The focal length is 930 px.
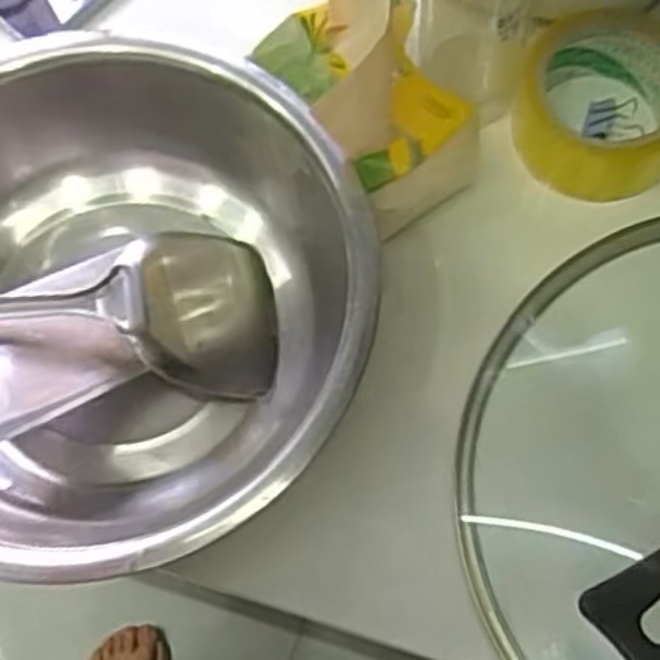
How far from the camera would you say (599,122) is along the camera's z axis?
1.864 feet

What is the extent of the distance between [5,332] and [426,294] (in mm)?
228

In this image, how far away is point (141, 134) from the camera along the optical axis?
21.41 inches

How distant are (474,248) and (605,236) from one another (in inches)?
2.96

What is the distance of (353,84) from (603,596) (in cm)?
25.6

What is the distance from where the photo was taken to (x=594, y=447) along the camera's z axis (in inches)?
24.53

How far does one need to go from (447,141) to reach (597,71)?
15.0 cm

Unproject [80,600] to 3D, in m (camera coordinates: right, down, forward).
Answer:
(-0.342, 0.372, 1.260)

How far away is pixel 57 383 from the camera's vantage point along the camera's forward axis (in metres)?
0.48

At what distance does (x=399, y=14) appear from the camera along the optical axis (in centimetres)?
48.6

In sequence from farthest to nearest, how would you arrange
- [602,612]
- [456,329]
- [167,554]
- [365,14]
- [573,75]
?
[573,75]
[456,329]
[365,14]
[167,554]
[602,612]

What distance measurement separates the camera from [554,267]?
20.79 inches

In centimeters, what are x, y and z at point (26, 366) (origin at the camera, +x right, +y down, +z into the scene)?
(-15.5, 1.9, 48.0)

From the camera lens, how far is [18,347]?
1.585 feet

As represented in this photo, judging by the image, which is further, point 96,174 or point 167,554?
point 96,174

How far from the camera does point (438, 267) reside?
536 mm

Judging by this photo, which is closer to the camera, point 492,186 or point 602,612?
point 602,612

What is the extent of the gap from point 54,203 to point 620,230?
0.33m

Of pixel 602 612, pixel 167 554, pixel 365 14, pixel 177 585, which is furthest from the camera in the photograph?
pixel 177 585

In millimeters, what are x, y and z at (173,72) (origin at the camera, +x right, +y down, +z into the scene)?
(-86, -140, 523)

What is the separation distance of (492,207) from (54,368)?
0.26 m

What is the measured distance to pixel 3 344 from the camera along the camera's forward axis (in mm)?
481
